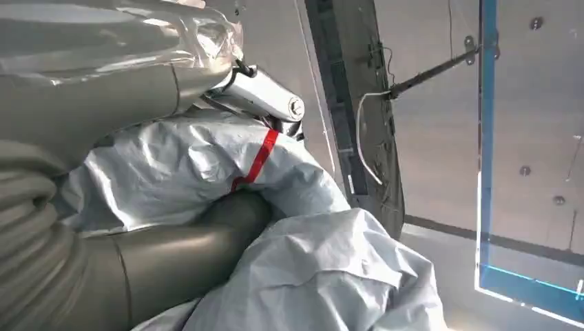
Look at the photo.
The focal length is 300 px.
The picture puts the point at (497, 286) at a depth of 1.36 m.
The vector from the point at (554, 269) to the point at (497, 286) has a length of 0.33 m.
The estimated depth of the point at (493, 279) from the camera is 1.38 m.
